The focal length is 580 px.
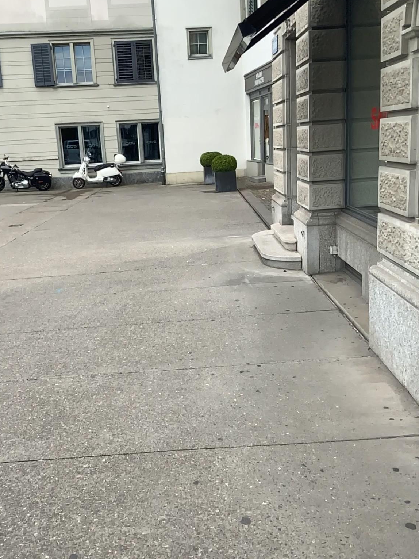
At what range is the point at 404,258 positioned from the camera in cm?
363

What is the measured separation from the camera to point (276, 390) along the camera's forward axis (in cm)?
381

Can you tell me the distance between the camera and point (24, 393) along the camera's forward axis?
397cm

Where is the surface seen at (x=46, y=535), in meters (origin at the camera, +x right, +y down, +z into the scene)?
(-0.70, 1.10, 2.53)

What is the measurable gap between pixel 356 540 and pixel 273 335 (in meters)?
2.48

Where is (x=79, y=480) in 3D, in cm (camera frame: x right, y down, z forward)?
(-65, 100, 292)

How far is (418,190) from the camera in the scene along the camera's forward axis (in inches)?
138

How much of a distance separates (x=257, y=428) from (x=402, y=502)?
3.01 ft

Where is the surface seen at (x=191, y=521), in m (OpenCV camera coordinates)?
(-0.08, 1.05, 2.58)

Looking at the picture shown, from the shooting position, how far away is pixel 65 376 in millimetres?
4225

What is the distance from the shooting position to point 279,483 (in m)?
2.82

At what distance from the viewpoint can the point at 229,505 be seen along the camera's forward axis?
8.78 ft

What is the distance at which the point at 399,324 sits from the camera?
147 inches

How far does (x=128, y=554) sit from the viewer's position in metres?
2.40

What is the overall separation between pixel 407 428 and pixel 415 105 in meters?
1.83

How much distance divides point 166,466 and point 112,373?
1353mm
